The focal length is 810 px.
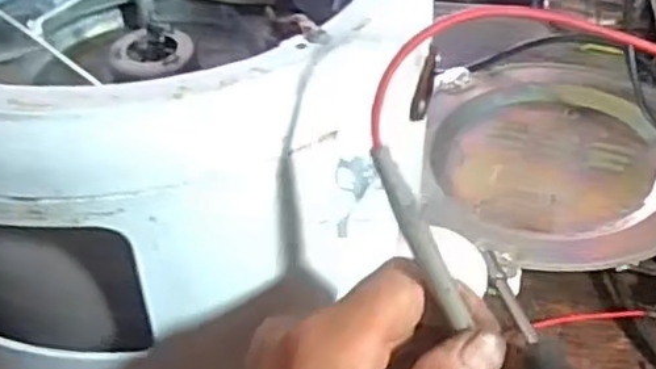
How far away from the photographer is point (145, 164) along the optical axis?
0.28 metres

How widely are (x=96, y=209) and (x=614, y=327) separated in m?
0.29

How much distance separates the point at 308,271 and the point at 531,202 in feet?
0.76

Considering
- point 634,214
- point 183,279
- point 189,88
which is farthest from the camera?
point 634,214

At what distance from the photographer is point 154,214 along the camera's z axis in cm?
28.6

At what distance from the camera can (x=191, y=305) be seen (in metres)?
0.32

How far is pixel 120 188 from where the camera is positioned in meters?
0.28

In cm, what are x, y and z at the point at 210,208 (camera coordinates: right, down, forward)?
(-4.1, 0.8, 29.4)

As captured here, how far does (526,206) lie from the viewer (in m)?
0.51

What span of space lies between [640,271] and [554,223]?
2.30 inches

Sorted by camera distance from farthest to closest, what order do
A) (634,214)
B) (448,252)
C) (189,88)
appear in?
1. (634,214)
2. (448,252)
3. (189,88)

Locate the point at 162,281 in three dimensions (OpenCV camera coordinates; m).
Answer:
(-0.061, 0.036, 0.309)

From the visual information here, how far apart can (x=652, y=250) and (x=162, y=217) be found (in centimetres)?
29.9

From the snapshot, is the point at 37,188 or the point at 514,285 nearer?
the point at 37,188

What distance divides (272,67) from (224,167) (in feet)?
0.13

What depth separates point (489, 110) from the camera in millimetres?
586

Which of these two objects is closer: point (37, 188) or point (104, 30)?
point (37, 188)

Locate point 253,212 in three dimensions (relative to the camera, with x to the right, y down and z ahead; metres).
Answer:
(-0.027, 0.010, 0.301)

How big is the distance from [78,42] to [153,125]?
19.2 cm

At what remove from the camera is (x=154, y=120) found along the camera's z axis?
27.1 centimetres

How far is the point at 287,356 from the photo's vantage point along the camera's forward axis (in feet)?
0.88

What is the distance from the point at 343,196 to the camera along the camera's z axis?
324mm
